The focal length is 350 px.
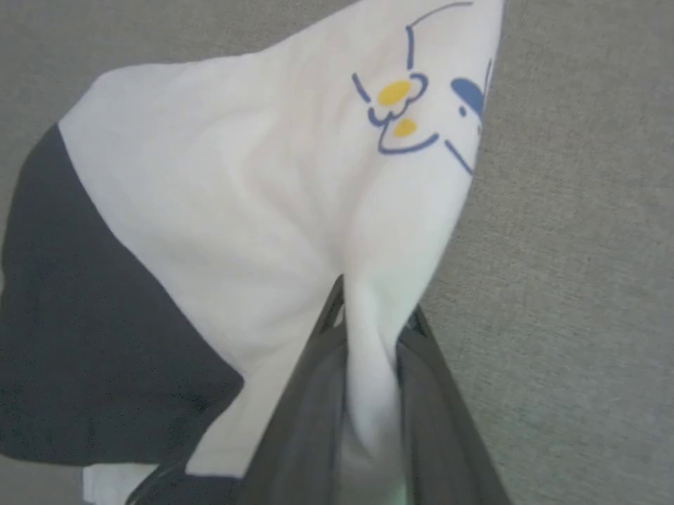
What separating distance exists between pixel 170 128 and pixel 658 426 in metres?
0.26

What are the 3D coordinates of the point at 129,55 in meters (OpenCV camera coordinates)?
(-0.129, -0.123, 0.218)

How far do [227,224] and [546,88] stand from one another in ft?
0.56

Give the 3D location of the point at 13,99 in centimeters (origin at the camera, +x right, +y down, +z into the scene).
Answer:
(-20.9, -9.9, 22.6)

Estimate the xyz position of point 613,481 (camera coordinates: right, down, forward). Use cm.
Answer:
(10.5, 8.8, 12.1)

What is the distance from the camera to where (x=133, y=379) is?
15.9 centimetres

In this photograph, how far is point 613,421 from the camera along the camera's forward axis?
12.5 centimetres

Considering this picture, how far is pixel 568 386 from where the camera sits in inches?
5.15

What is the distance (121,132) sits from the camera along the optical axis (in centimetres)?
18.7

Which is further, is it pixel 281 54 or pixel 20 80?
pixel 20 80

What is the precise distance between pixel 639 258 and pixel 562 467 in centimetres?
9.2

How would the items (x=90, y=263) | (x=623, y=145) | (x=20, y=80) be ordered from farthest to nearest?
(x=20, y=80)
(x=90, y=263)
(x=623, y=145)

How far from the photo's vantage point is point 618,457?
0.12 metres

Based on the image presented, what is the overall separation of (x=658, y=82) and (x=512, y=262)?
0.13m

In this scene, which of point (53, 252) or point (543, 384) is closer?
point (543, 384)

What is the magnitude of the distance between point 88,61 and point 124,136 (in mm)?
86

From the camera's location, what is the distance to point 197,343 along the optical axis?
158mm

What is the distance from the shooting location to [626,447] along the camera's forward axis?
12.2 centimetres

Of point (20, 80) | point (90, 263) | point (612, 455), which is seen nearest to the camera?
point (612, 455)

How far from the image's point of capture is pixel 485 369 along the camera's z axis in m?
0.14

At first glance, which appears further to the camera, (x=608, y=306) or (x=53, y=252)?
(x=53, y=252)

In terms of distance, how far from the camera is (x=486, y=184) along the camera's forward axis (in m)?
0.16

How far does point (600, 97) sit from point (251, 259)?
18.7cm
